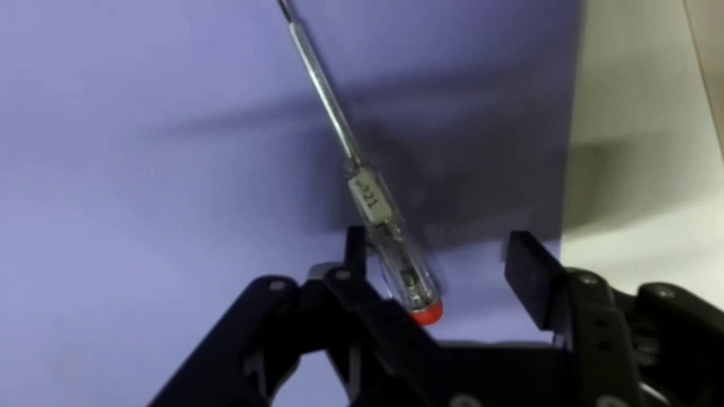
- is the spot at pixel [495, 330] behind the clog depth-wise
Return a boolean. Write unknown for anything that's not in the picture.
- unknown
